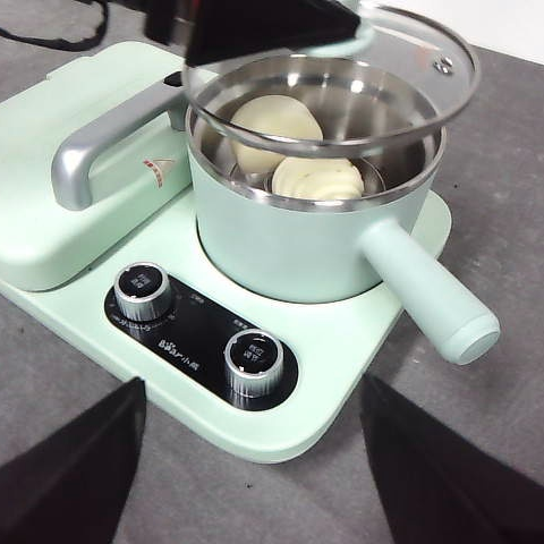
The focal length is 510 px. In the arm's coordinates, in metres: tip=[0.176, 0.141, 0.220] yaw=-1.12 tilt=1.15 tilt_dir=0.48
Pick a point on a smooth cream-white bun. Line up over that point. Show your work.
Smooth cream-white bun: pixel (275, 121)
Going straight down, the gripper lands: below the image
Gap right in the image ≈ 0.011 m
Gap up in the image ≈ 0.240 m
Image right, in the arm's axes = (cos(yaw), sin(yaw)) = (cos(-1.12), sin(-1.12)) = (0.436, -0.900)
Image up, in the arm's axes = (-sin(yaw), cos(yaw)) = (0.900, 0.436)
Move = gap right × image right + gap up × image up = 0.011 × (0.436, -0.900) + 0.240 × (0.900, 0.436) = (0.221, 0.095) m
Goal = tip + move = (0.176, 0.141) + (0.221, 0.095) = (0.397, 0.236) m
Distance to move = √(0.221² + 0.095²) = 0.241 m
Already lined up (within 0.02 m)? 0.241 ≥ 0.02, so no
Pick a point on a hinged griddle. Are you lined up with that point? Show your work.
Hinged griddle: pixel (17, 181)
Going straight down, the gripper lands: below the image
Gap right in the image ≈ -0.166 m
Gap up in the image ≈ 0.220 m
Image right, in the arm's axes = (cos(yaw), sin(yaw)) = (cos(-1.12), sin(-1.12)) = (0.436, -0.900)
Image up, in the arm's axes = (-sin(yaw), cos(yaw)) = (0.900, 0.436)
Move = gap right × image right + gap up × image up = -0.166 × (0.436, -0.900) + 0.220 × (0.900, 0.436) = (0.126, 0.245) m
Goal = tip + move = (0.176, 0.141) + (0.126, 0.245) = (0.302, 0.386) m
Distance to move = √(0.126² + 0.245²) = 0.276 m
Lined up (within 0.02 m)? 0.276 ≥ 0.02, so no
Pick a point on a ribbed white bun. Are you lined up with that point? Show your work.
Ribbed white bun: pixel (321, 179)
Going straight down, the gripper lands: below the image
Gap right in the image ≈ 0.036 m
Gap up in the image ≈ 0.187 m
Image right, in the arm's axes = (cos(yaw), sin(yaw)) = (cos(-1.12), sin(-1.12)) = (0.436, -0.900)
Image up, in the arm's axes = (-sin(yaw), cos(yaw)) = (0.900, 0.436)
Move = gap right × image right + gap up × image up = 0.036 × (0.436, -0.900) + 0.187 × (0.900, 0.436) = (0.184, 0.049) m
Goal = tip + move = (0.176, 0.141) + (0.184, 0.049) = (0.360, 0.190) m
Distance to move = √(0.184² + 0.049²) = 0.190 m
Lined up (within 0.02 m)? 0.190 ≥ 0.02, so no
